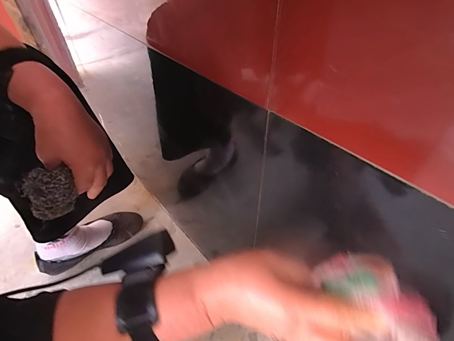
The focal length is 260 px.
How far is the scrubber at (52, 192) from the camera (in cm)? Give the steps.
Opposite edges: (21, 195), (73, 178)
True size ≈ 7.0 cm
Size in the image = √((73 - 21)² + (195 - 178)²) = 55 px
Distance = focal length × true size / size in the image = 260 × 7.0 / 55 = 33.1 cm
